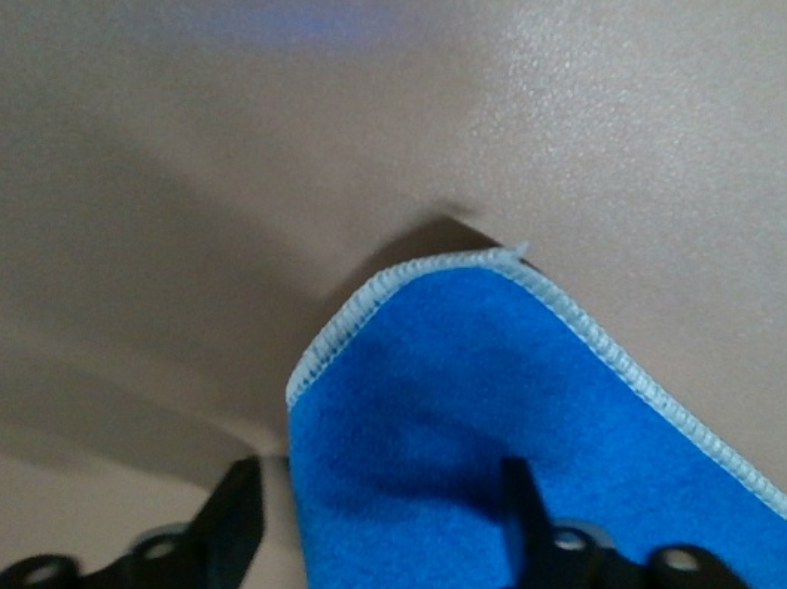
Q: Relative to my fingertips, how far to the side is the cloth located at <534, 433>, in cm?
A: The off-center distance of the cloth located at <534, 433> from the gripper centerline is 3.9cm right.
